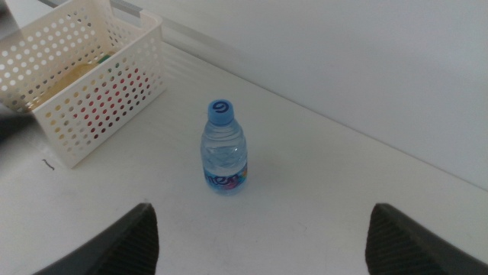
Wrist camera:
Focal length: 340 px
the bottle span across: 6 centimetres
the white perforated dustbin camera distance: 48 centimetres
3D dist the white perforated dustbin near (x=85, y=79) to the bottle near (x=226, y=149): 22 centimetres
